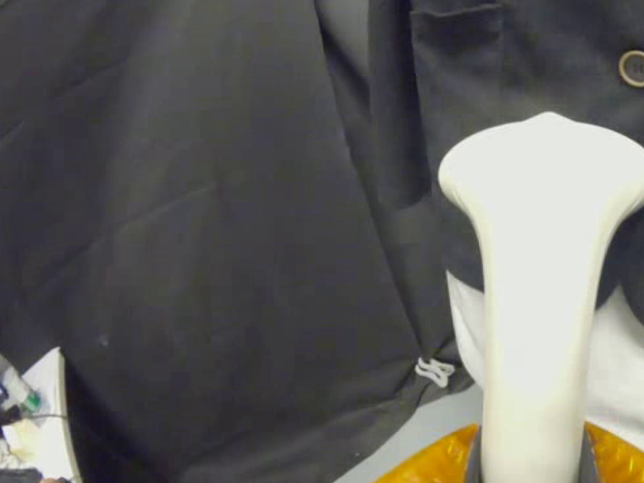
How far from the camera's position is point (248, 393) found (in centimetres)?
102.4

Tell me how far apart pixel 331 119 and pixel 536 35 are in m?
0.714

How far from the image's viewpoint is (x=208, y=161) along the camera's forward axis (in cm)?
79.8

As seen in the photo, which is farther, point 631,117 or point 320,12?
point 320,12

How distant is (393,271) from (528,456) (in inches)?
38.66

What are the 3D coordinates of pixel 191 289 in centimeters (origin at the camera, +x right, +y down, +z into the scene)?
(-29.6, 10.7, 87.7)

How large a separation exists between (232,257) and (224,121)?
0.310 m

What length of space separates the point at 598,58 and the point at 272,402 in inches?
44.10

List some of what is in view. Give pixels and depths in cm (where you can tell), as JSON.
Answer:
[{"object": "cream-white garment steamer", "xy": [538, 333], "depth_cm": 11.1}, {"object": "small white table", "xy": [43, 424]}]

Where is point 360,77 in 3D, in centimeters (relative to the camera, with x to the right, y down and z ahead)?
(4.6, -36.9, 79.6)

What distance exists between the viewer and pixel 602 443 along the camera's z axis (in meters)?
0.095

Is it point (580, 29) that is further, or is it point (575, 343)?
point (580, 29)

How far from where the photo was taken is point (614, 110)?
15.6 centimetres

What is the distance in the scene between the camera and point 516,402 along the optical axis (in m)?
0.104

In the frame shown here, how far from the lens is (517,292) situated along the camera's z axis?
0.396 ft

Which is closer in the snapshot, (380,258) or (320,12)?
(320,12)

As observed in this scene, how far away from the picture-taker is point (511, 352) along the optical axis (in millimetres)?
113

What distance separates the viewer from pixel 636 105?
0.147 metres
